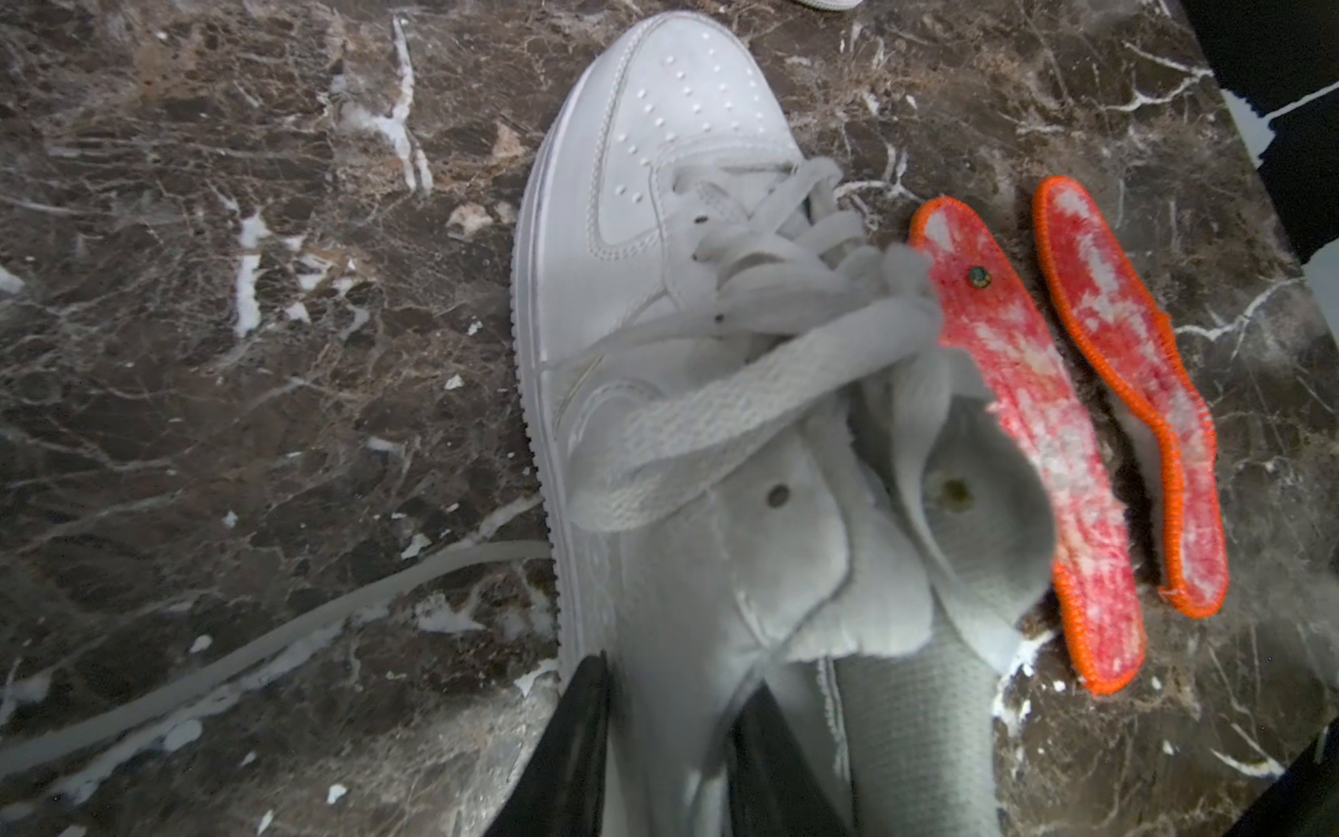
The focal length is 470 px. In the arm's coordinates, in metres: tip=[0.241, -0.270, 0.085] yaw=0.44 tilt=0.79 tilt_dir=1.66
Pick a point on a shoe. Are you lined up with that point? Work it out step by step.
Shoe: at (774, 492)
Going straight down, the gripper lands at: (658, 671)
Offset right in the image ≈ 0.006 m
Offset up in the image ≈ 0.031 m
Image right, in the arm's axes = (cos(yaw), sin(yaw)) = (cos(0.44), sin(0.44)) = (0.905, 0.426)
Image up, in the arm's axes = (-sin(yaw), cos(yaw)) = (-0.426, 0.905)
Move = offset right × image right + offset up × image up = 0.006 × (0.905, 0.426) + 0.031 × (-0.426, 0.905) = (-0.008, 0.031) m
New position = tip + move = (0.241, -0.270) + (-0.008, 0.031) = (0.233, -0.239) m
Distance to move = √((-0.008)² + 0.031²) = 0.032 m
Lined up (within 0.02 m)? 0.032 ≥ 0.02, so no
